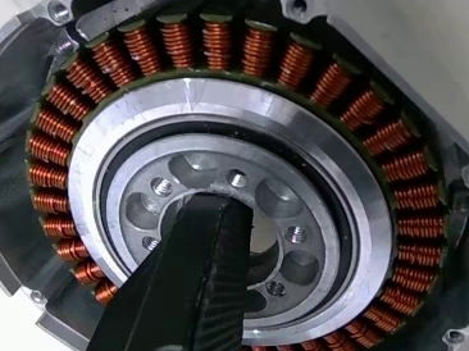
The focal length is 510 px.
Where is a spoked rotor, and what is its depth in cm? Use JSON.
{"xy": [217, 49], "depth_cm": 7.5}
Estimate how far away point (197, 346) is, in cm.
6.1
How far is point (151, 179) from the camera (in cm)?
8.7
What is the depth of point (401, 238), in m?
0.085
